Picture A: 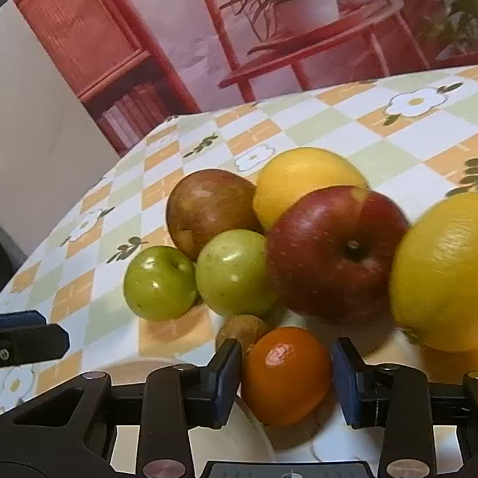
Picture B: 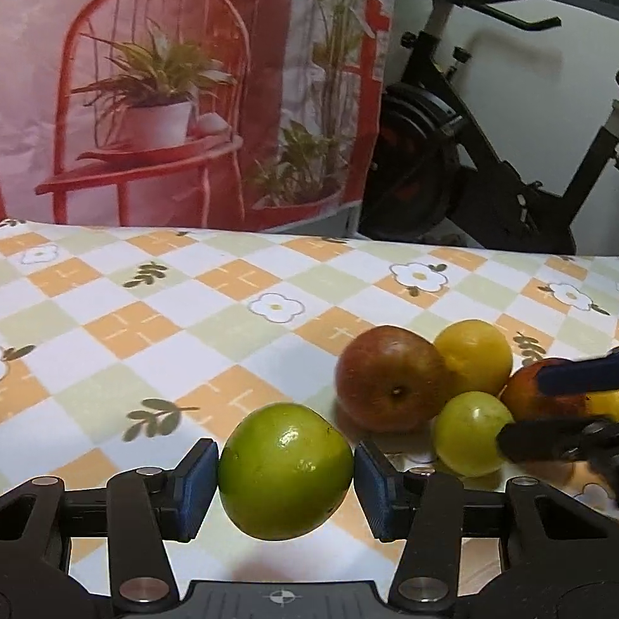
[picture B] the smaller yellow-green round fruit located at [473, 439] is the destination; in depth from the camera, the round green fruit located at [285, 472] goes farther
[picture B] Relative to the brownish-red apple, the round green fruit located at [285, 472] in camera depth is closer.
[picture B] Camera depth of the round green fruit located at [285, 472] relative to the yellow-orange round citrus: closer.
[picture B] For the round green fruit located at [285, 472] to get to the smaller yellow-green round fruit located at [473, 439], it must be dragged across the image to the right.
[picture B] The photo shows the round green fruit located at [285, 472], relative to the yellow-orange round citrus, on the left.
